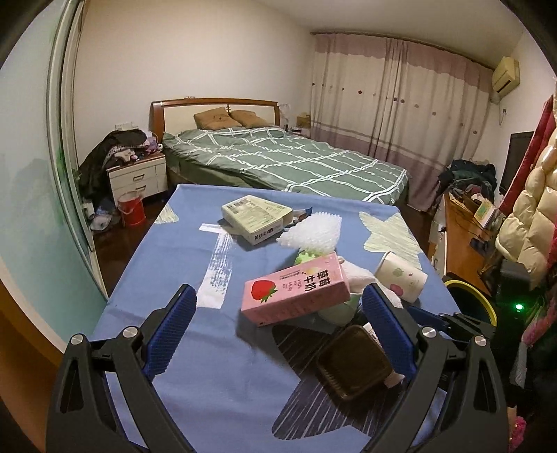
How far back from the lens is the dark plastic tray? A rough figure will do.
The dark plastic tray sits about 18 cm away.
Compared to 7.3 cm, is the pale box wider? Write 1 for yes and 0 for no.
1
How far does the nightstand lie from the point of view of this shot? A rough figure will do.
Maybe 159 cm.
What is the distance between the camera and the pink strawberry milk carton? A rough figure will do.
I'd estimate 22 cm.
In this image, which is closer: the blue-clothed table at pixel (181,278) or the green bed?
The closer one is the blue-clothed table.
